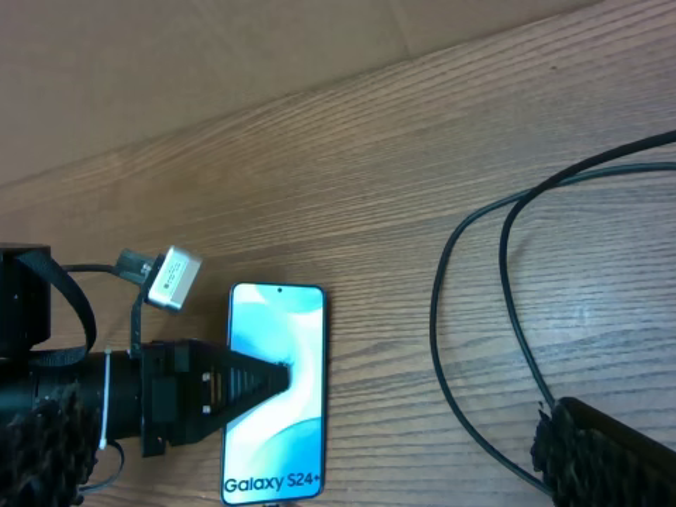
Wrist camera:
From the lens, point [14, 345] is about 9.9in away.
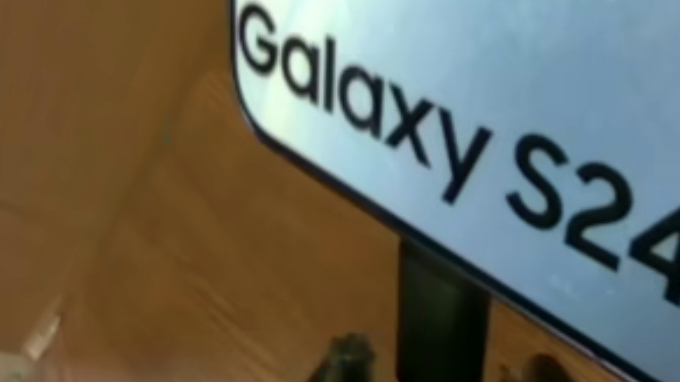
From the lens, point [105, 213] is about 33.7in away.
